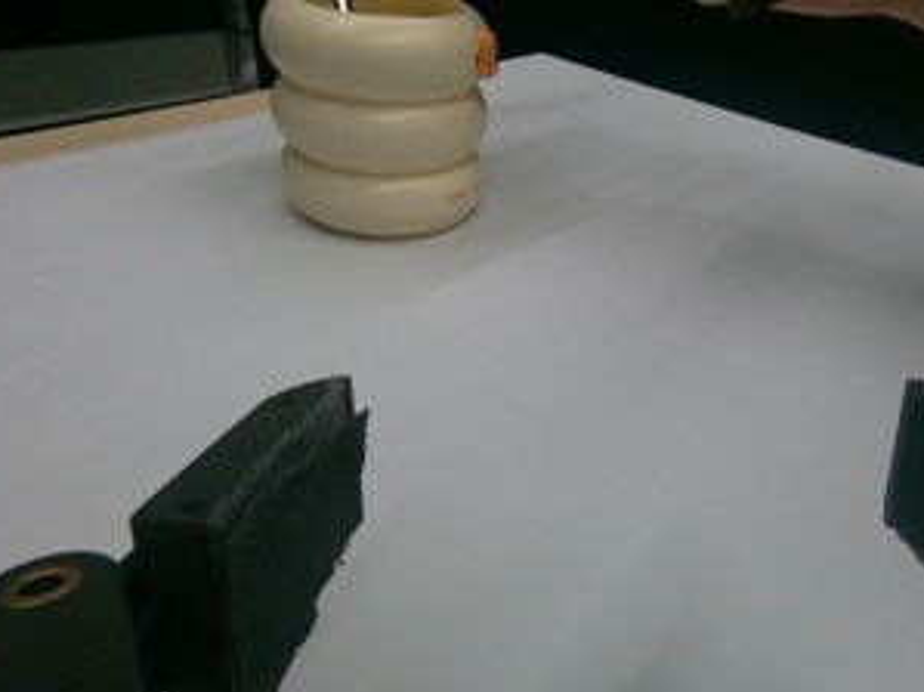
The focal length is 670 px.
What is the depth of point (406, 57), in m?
0.278
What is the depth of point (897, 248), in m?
0.404
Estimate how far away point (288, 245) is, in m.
0.316
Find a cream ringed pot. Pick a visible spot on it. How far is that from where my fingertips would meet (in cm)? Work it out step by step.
Where the fingertips would meet: pixel (622, 415), depth: about 11.4 cm
Cream ringed pot: pixel (375, 100), depth: about 28.8 cm
Forward = object depth - fingertip depth = 28.8 - 11.4 = 17.4 cm
Right of the fingertips: about -9.2 cm
Down from the fingertips: about -12.4 cm
Distance = sqrt(forward^2 + right^2 + down^2) = sqrt(17.4^2 + (-9.2)^2 + (-12.4)^2) = 23.3 cm
